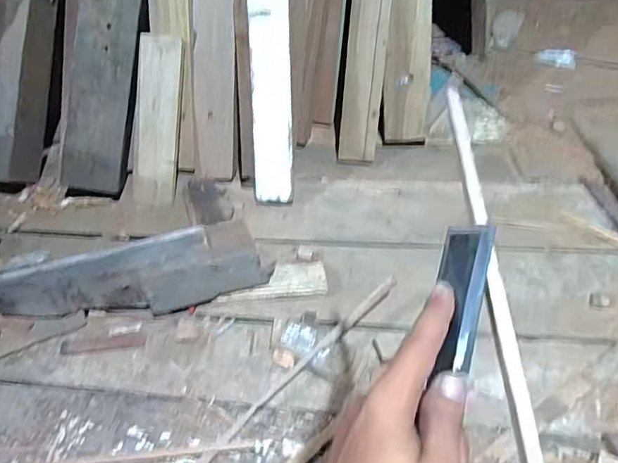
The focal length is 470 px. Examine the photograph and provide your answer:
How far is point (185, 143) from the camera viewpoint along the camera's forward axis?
1.07 meters

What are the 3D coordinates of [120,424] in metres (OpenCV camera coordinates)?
(-0.314, 0.315, 0.764)

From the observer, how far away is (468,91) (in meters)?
1.32

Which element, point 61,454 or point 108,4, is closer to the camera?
point 61,454

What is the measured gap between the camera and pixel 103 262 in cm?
83.6

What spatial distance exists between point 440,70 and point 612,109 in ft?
1.34

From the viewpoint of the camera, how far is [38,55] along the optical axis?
1025mm

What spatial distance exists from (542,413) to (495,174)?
53.7 centimetres

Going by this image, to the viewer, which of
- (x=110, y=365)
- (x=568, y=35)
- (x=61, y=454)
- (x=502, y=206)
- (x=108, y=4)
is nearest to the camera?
(x=61, y=454)

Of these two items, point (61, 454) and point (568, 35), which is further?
point (568, 35)

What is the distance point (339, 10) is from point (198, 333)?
2.583 feet

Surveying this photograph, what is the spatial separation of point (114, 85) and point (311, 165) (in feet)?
1.66

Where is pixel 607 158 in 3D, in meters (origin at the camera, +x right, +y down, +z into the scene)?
(0.645, -0.170, 1.146)

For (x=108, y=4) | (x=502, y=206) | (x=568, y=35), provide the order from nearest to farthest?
(x=108, y=4) → (x=502, y=206) → (x=568, y=35)

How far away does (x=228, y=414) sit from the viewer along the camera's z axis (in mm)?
787

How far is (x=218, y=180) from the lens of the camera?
1.11m

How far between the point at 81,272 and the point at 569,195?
3.345 ft

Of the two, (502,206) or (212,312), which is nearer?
(212,312)

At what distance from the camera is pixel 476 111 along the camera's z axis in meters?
1.27

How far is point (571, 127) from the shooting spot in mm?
1222

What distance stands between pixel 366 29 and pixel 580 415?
0.80 metres

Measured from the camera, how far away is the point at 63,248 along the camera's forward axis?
3.299 feet

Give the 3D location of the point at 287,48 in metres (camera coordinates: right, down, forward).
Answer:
(-0.049, -0.380, 0.938)
